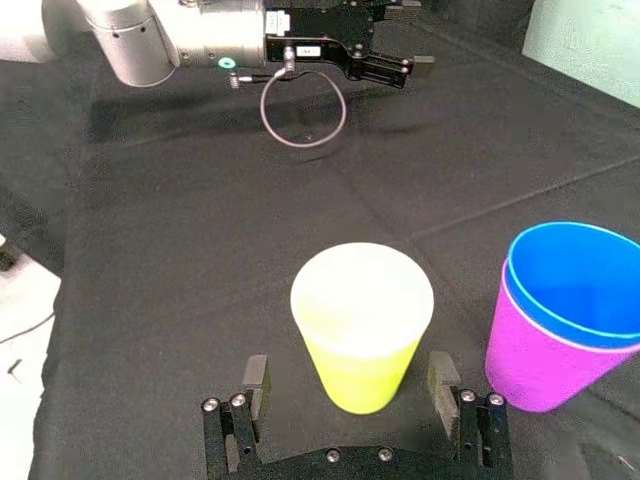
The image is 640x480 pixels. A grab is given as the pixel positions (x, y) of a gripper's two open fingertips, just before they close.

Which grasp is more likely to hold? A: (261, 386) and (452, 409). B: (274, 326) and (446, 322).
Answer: B

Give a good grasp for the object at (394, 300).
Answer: [[277, 331], [446, 338]]

